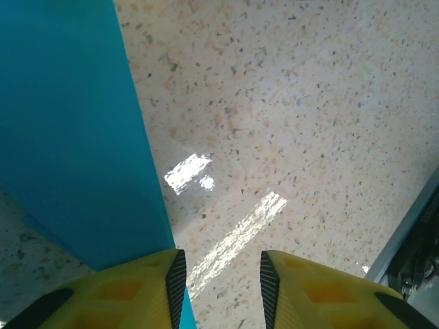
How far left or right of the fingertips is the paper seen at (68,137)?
Left 0.044 m.
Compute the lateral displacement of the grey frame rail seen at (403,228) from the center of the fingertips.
Right 0.189 m.
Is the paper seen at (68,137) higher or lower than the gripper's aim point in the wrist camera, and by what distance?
Up 0.045 m.
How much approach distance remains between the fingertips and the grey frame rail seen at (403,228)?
0.152 m.
